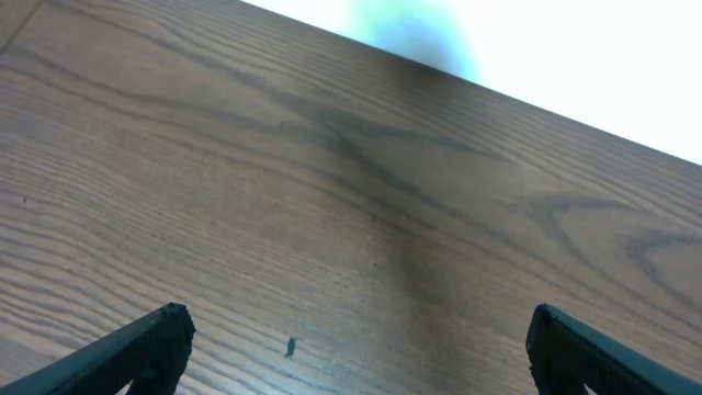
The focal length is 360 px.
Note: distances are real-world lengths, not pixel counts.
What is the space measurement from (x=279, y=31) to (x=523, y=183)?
0.922ft

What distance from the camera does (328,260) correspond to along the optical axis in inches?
11.78

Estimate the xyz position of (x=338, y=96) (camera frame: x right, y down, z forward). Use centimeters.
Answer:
(-1.4, -9.8, 34.2)

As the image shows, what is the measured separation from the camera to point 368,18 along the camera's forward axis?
32.8cm

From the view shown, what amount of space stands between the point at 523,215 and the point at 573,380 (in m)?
0.267

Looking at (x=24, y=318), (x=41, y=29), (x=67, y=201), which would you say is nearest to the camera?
(x=24, y=318)

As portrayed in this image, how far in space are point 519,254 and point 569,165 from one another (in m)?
0.102

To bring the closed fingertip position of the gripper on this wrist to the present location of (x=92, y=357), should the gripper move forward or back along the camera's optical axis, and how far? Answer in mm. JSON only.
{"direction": "back", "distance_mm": 29}

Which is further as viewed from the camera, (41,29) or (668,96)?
(41,29)

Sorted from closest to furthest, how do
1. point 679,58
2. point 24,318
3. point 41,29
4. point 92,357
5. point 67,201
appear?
1. point 92,357
2. point 679,58
3. point 24,318
4. point 67,201
5. point 41,29

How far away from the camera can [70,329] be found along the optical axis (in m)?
0.276

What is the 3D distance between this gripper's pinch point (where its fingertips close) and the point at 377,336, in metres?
0.205

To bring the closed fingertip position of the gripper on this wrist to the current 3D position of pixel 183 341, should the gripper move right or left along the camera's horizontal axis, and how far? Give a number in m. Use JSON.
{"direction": "left", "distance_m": 0.045}

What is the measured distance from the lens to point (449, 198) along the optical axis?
318 millimetres

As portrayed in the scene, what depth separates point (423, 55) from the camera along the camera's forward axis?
345mm

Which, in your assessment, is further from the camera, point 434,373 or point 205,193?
point 205,193

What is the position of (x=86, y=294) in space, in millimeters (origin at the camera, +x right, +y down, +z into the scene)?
(-215, 77, 284)

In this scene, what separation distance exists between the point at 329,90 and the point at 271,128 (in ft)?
0.221

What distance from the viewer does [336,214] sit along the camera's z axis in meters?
0.310

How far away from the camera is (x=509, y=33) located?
0.284 meters

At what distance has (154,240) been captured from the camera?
29.7 centimetres

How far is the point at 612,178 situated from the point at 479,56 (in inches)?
6.66

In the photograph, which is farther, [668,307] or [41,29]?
[41,29]

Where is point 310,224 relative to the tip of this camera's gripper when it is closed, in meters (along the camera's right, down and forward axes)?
(-0.035, -0.012, 0.211)

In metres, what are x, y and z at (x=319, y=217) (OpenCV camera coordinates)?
(-0.029, 0.017, 0.309)

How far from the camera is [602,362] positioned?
2.53 inches

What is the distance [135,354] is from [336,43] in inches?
13.42
